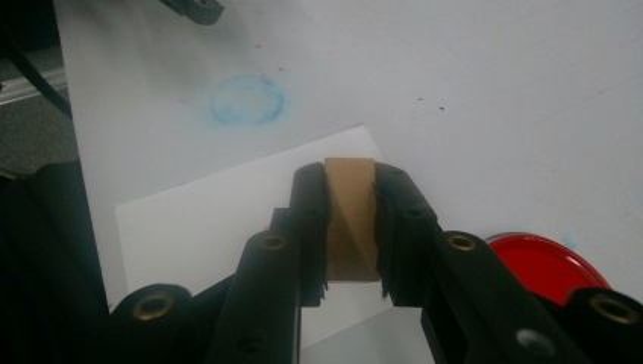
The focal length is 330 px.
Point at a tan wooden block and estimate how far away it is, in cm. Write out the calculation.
Position in the image: (351, 220)
Endpoints: (350, 157), (353, 279)
Size in the image = √((353 - 350)² + (279 - 157)²) = 122 px
Physical size ≈ 3.7 cm
Distance = focal length × physical size / size in the image = 330 × 3.7 / 122 = 10.0 cm
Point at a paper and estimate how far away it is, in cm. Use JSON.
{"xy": [220, 220], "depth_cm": 17.9}
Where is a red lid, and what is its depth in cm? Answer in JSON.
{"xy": [542, 266], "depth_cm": 16.1}
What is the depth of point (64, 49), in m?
0.24
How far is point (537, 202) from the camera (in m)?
0.19
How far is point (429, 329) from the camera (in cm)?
7.3
